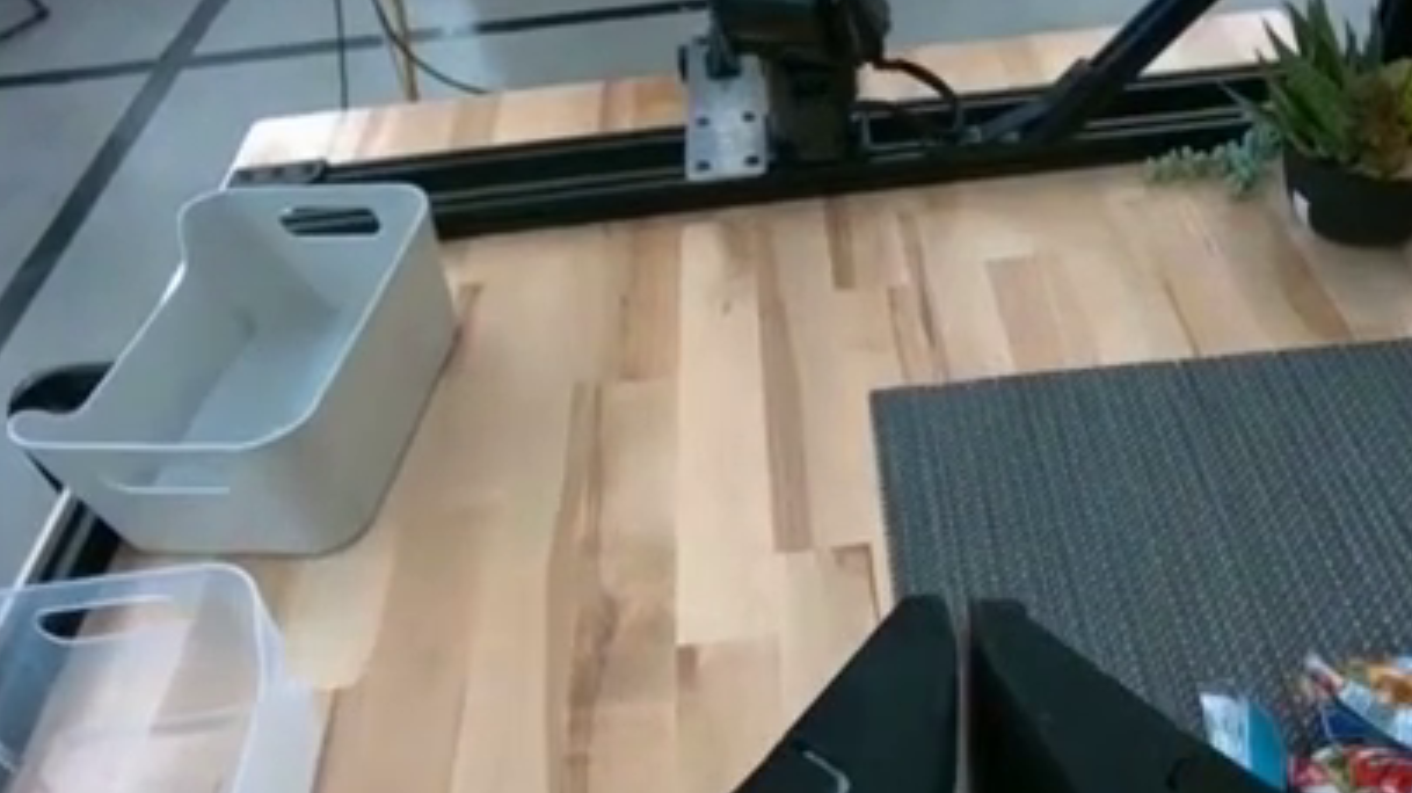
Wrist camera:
Query: Give your best guess for how wide the white bin at pixel x=227, y=450 is. Roughly is fine.
Result: 22cm
